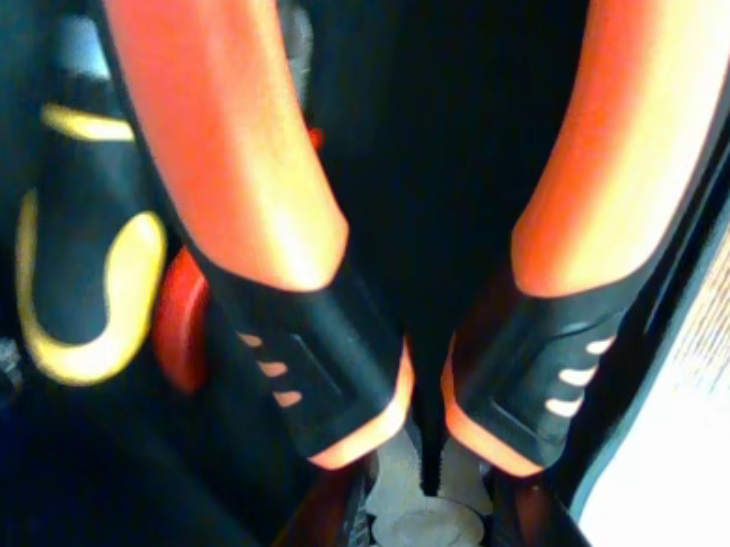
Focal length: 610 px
point [116, 342] range from camera - 15.3 centimetres.
point [254, 264] range from camera - 6.8 centimetres.
point [221, 277] range from camera - 6.9 centimetres.
